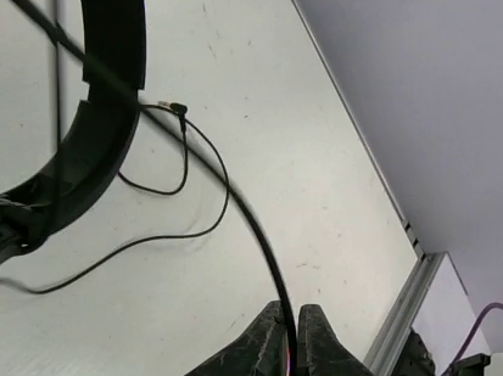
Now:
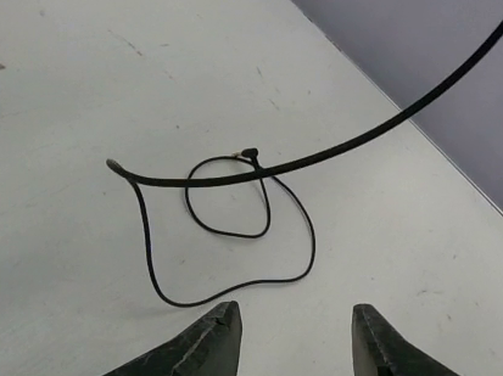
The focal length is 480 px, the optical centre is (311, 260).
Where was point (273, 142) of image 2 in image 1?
[203, 98]
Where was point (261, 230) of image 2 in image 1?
[174, 188]
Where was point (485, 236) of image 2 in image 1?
[370, 219]
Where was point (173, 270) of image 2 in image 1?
[82, 217]
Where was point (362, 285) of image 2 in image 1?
[252, 251]
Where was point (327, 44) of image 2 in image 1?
out of view
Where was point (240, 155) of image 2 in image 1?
[168, 106]
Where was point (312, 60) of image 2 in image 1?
[261, 5]
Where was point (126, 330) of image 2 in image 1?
[28, 271]
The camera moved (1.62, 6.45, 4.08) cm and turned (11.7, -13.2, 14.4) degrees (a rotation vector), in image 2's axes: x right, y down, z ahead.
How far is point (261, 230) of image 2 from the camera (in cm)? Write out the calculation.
Same point in image 1: (174, 188)
Lens distortion: small
Without the rotation = (174, 188) rotated by (-11.7, 13.2, -14.4) degrees = (287, 308)
Disparity in y = 308 − 230 = 78 px
Pixels from centre = 308 − 260 = 48 px
Depth = (focal length × move down − pixels from centre × move ahead) ÷ disparity = (480 × 6.45 − 48 × 4.08) ÷ 78 = (3096 − 195.84) ÷ 78 = 2900.16 ÷ 78 = 37.2 cm
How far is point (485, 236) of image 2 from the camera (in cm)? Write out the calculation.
Same point in image 1: (370, 219)
Lens distortion: small
Without the rotation = (370, 219) rotated by (-11.7, 13.2, -14.4) degrees = (486, 289)
Disparity in y = 289 − 236 = 53 px
Pixels from centre = 289 − 260 = 29 px
Depth = (focal length × move down − pixels from centre × move ahead) ÷ disparity = (480 × 6.45 − 29 × 4.08) ÷ 53 = (3096 − 118.32) ÷ 53 = 2977.68 ÷ 53 = 56.2 cm
